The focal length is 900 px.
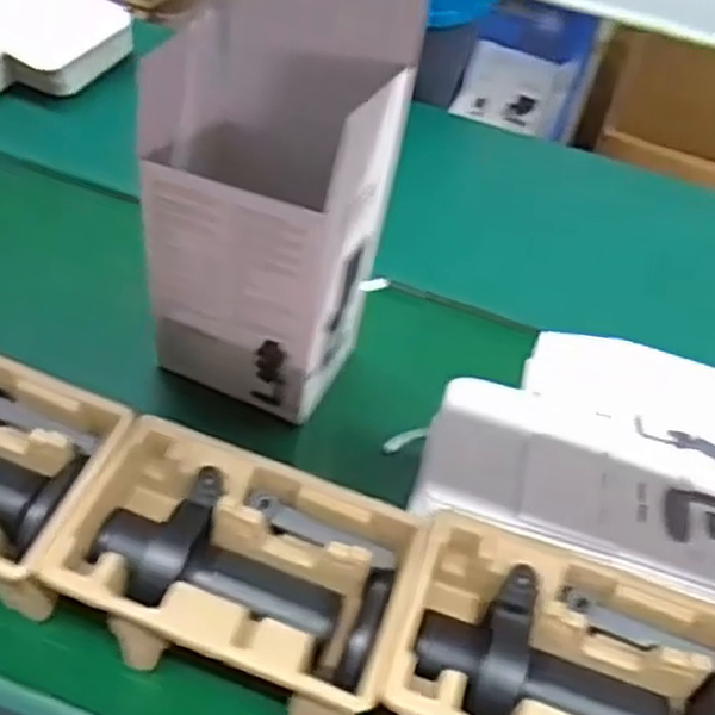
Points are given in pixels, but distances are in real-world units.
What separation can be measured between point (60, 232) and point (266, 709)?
3.061 feet

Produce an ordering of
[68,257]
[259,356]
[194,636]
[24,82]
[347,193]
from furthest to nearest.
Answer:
[68,257] → [24,82] → [259,356] → [347,193] → [194,636]

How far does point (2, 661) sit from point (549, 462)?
44.0 centimetres

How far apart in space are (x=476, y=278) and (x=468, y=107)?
112.6cm

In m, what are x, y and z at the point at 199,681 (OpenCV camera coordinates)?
(-0.115, 0.235, 0.654)

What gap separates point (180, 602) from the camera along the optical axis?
0.571m

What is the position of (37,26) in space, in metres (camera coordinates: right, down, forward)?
(-0.390, -0.404, 1.083)

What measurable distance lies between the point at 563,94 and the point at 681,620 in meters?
1.651

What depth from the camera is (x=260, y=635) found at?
1.847 feet

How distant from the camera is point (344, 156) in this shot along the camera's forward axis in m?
0.628

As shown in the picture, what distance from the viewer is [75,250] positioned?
140.7 centimetres

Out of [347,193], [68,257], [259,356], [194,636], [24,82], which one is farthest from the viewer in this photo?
[68,257]

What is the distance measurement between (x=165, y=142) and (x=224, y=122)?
0.211 ft

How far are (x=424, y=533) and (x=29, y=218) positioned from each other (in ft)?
3.184

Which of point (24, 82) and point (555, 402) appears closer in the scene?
point (555, 402)

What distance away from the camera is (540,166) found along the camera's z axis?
3.471 feet

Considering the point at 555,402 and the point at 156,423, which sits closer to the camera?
the point at 156,423

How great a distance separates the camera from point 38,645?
2.170 feet

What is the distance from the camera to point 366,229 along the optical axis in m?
0.744

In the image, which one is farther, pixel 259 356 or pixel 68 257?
pixel 68 257

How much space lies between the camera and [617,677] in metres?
0.600

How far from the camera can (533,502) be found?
642 mm

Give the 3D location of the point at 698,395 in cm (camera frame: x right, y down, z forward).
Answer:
(30.3, 3.3, 81.0)
